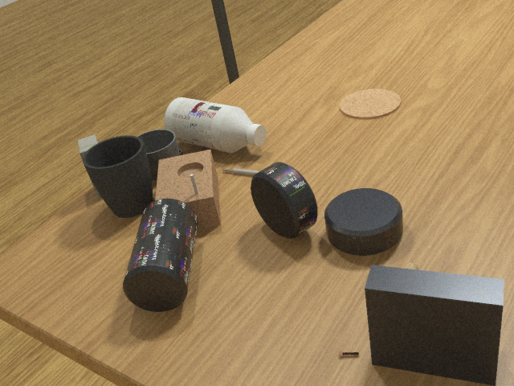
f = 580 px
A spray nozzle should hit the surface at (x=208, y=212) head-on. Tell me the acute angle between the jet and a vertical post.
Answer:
About 90°
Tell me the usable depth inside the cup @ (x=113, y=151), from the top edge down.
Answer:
About 3.2 inches
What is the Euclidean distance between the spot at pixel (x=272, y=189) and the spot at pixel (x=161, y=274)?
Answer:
About 6.0 inches
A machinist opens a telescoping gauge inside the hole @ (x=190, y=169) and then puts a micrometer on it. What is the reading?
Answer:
About 1.4 inches
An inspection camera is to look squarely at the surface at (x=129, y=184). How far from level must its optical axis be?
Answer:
About 6°
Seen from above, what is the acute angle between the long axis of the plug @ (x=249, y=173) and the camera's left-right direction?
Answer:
About 25°
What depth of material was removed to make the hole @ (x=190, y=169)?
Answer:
About 0.3 inches
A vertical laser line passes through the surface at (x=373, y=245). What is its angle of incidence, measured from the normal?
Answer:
About 90°
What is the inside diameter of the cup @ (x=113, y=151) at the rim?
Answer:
About 2.8 inches
